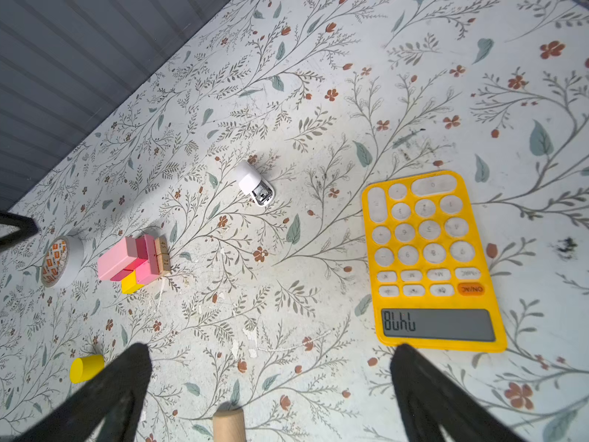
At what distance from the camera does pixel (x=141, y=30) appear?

It's 0.459 m away.

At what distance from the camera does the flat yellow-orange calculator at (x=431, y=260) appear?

It's 0.221 m away.

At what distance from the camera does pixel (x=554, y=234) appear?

It's 0.210 m away.

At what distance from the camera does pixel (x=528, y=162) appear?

It's 0.227 m away.

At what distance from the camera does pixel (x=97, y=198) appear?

It's 0.462 m away.

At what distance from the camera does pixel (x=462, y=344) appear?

It's 0.200 m away.

